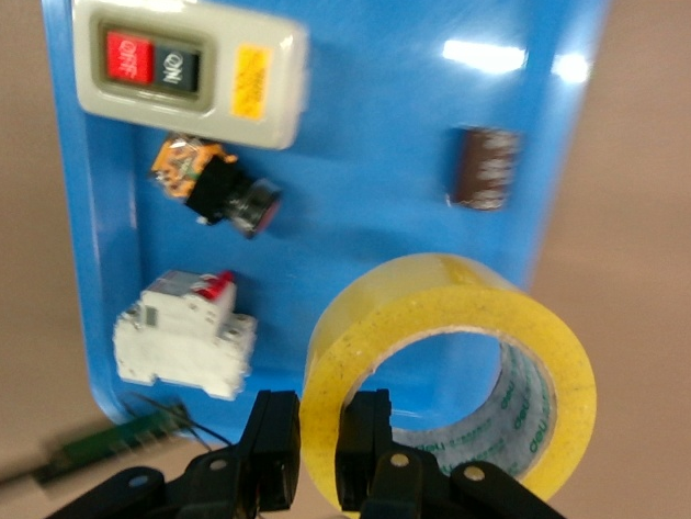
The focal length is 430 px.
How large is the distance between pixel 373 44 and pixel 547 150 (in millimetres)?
108

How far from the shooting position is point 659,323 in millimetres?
281

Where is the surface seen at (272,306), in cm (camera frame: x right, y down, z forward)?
(-5.0, 3.2, 29.1)

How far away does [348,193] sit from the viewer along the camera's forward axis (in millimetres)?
260

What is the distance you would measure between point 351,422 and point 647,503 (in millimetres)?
357

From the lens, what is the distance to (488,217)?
255mm

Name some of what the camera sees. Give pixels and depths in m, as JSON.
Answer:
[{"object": "white breaker", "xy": [187, 347], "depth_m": 0.261}]

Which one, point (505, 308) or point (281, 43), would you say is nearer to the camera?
point (505, 308)

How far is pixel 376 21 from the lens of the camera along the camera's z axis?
0.740 feet

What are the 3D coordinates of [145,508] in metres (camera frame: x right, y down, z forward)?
(-0.045, 0.056, 0.094)

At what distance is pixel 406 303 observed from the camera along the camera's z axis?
12.4 centimetres

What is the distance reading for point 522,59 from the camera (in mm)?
227

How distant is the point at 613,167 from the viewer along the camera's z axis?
0.807ft

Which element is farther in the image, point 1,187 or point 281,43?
point 1,187

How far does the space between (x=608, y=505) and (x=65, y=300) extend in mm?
450

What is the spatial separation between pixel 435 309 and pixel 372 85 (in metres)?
0.159

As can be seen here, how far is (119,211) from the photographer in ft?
0.839

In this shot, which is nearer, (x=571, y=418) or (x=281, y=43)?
(x=571, y=418)
